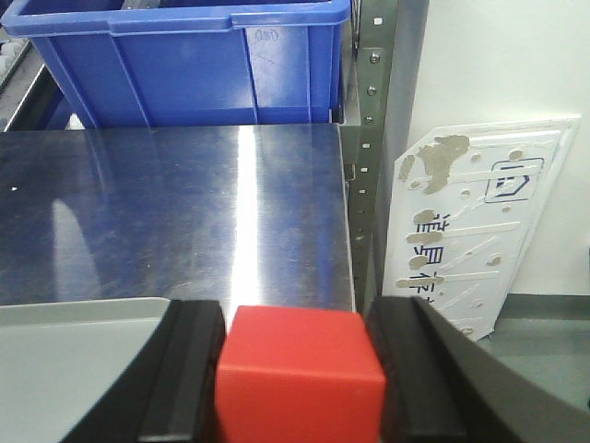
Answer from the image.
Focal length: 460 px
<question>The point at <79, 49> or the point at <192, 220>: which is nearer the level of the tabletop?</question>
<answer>It's the point at <192, 220>.</answer>
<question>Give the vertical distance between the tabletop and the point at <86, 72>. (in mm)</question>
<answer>Its height is 76mm.</answer>
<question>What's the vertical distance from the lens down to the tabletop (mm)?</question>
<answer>The camera is at 312mm.</answer>
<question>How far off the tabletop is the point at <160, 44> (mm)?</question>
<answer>It's 108mm up.</answer>
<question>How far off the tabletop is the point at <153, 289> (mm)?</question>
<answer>Its height is 0mm.</answer>
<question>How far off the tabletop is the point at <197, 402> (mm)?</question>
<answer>Its height is 236mm.</answer>
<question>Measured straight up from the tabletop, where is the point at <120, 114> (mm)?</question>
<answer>It's 16mm up.</answer>
